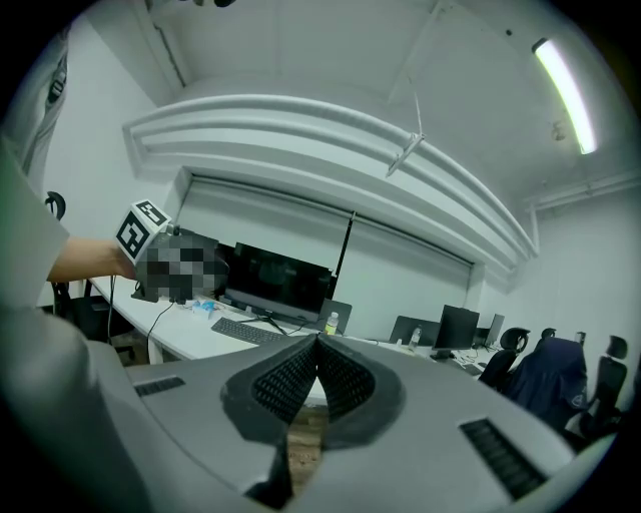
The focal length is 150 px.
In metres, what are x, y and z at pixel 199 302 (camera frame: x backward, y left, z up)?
(-0.706, 0.681, -0.241)

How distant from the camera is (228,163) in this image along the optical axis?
108.2 centimetres

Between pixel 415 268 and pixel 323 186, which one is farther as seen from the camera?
pixel 415 268

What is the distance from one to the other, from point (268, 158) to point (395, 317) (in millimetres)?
1887

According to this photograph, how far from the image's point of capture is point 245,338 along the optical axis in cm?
65.7

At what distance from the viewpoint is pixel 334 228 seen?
53.46 inches

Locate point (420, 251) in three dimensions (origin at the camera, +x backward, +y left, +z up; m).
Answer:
(-1.431, -1.055, 0.079)

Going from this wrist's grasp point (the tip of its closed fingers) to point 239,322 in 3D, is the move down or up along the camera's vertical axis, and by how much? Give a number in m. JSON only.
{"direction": "down", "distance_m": 0.326}

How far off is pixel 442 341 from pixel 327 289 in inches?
36.01

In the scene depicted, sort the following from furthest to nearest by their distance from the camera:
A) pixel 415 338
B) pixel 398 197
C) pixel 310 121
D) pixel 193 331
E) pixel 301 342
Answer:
pixel 398 197 → pixel 415 338 → pixel 310 121 → pixel 193 331 → pixel 301 342

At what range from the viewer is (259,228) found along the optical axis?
1293mm

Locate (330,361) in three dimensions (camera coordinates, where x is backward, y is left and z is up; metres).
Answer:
(-0.089, -0.006, -0.067)

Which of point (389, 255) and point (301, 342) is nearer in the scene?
point (301, 342)

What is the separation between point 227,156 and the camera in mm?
1106

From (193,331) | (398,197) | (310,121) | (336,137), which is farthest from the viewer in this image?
(398,197)

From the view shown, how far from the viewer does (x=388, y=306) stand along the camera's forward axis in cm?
137.0

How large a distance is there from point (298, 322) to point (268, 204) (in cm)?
104.1

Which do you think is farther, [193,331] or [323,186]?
[323,186]

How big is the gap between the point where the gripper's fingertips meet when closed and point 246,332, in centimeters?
78.1

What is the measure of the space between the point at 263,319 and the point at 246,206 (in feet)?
3.296

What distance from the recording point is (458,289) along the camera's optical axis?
1.469m

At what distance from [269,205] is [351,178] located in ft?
2.484

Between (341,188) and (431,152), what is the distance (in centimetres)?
69.9

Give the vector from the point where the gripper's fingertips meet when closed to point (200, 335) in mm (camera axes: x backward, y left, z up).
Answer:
(-436, 540, -294)

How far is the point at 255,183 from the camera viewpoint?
123.9cm

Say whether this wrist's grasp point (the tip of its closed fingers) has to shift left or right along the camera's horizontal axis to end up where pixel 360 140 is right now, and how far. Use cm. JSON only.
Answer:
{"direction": "right", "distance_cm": 26.4}

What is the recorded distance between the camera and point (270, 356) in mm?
71
